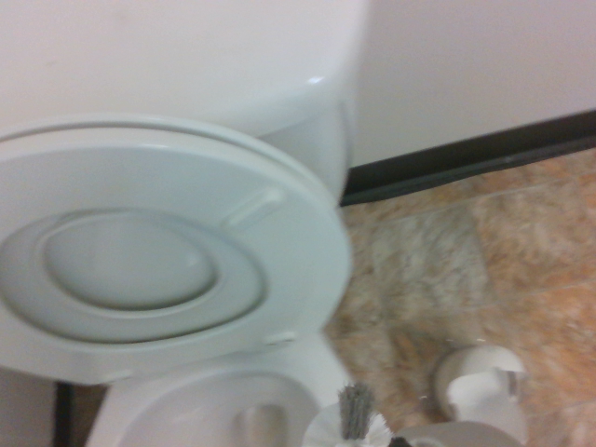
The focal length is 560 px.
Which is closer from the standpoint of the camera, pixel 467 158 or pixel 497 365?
pixel 497 365

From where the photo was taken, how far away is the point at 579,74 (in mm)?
926

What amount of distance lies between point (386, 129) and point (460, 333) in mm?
374

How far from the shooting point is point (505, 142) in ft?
3.49

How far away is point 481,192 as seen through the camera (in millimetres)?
1057

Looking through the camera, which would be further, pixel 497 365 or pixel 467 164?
pixel 467 164

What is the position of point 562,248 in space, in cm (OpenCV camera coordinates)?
(46.4, 5.6, 100.3)

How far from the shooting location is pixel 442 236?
1042 millimetres

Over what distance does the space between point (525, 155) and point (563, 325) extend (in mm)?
316

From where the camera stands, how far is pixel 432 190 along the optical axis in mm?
1073

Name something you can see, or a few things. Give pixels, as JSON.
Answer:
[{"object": "bristles", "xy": [351, 424]}, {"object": "lid", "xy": [159, 262]}]

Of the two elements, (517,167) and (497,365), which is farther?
(517,167)

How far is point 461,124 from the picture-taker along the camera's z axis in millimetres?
993

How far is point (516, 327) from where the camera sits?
970 mm

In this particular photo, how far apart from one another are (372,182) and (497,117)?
0.820ft

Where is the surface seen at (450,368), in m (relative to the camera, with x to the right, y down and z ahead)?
(0.254, 0.256, 0.957)

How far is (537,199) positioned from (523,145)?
0.11m

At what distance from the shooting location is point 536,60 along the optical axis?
86.7 cm
